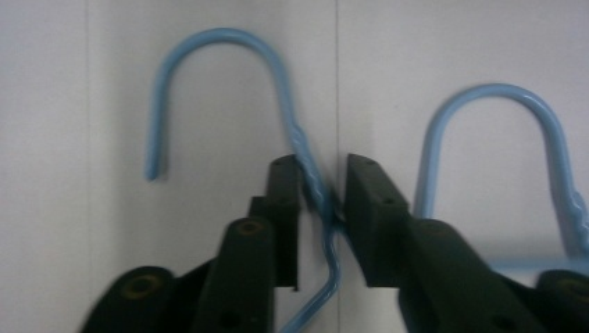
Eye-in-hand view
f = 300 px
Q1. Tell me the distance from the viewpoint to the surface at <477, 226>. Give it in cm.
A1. 11.0 cm from the camera.

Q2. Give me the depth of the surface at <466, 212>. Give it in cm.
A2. Depth: 11.0 cm.

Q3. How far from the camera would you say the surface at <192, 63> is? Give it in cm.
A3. The camera is 11.0 cm from the surface at <192, 63>.

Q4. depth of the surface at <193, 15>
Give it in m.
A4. Roughly 0.109 m.

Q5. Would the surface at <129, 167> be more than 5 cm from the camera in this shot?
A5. yep

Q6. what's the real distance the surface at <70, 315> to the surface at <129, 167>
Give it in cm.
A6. Roughly 6.0 cm in a straight line.

